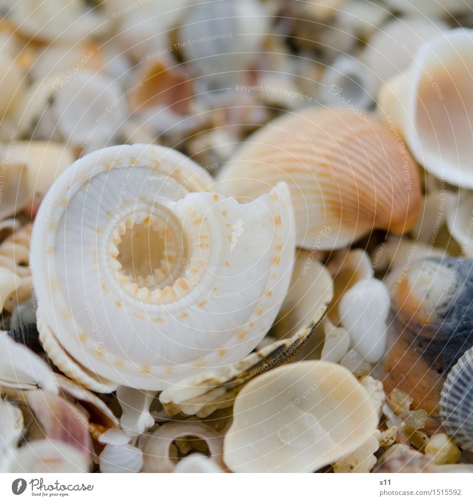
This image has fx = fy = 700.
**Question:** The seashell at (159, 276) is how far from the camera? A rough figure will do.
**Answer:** Approximately 8 cm

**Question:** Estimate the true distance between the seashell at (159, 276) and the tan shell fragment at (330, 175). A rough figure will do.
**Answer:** Approximately 2 cm

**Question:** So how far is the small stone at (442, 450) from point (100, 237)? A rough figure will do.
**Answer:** Approximately 5 cm

